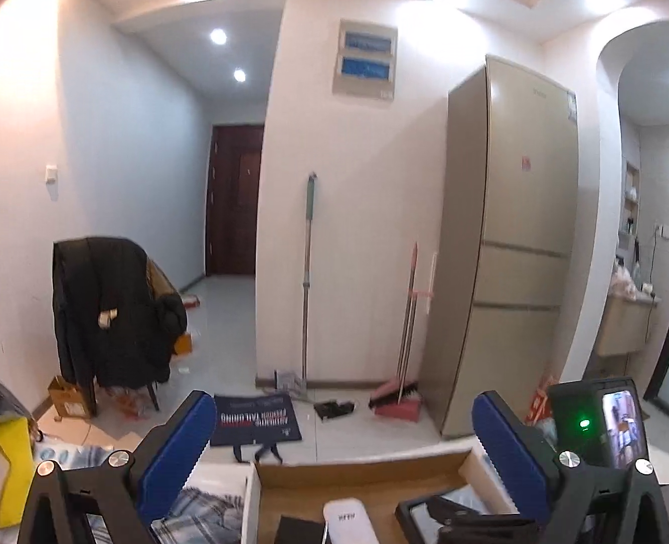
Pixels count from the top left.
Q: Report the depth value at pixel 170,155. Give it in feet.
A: 9.0 feet
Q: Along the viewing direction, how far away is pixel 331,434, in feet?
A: 4.3 feet
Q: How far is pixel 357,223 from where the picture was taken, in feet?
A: 5.1 feet
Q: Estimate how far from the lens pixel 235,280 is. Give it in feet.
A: 13.2 feet
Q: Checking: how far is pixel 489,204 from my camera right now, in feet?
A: 3.5 feet
